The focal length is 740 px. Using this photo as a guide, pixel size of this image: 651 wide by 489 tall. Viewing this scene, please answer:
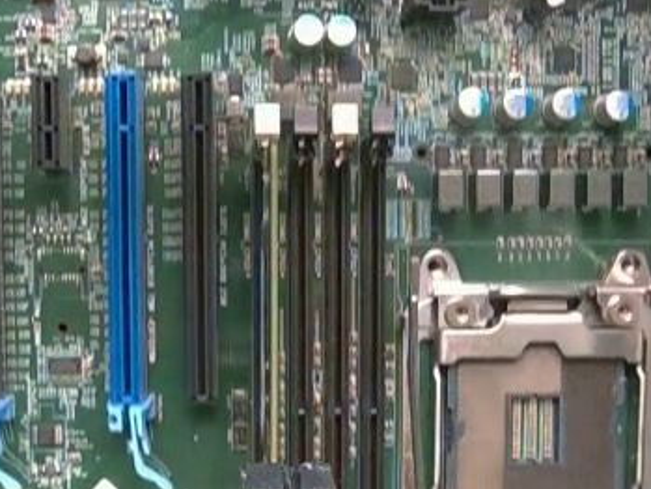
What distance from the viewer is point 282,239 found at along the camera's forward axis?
209 mm

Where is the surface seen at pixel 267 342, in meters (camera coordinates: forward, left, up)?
(0.209, 0.017, -0.028)

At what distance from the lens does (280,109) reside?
0.669 feet

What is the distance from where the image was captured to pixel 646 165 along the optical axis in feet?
0.734

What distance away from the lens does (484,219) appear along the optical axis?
218mm

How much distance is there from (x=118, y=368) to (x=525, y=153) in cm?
13.0

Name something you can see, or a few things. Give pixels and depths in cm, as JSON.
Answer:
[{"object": "empty processor socket", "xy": [540, 420], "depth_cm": 21.9}]

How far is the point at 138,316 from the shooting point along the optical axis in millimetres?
199

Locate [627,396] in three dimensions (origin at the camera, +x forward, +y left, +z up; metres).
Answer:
(0.223, -0.087, -0.044)

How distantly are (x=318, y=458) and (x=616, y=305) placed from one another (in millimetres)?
95

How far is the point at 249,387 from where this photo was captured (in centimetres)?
21.0

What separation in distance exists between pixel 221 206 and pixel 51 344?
0.063 meters

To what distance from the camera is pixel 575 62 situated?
220 millimetres

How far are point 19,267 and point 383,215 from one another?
0.105 m

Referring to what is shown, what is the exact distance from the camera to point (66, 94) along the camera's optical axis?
0.652 feet
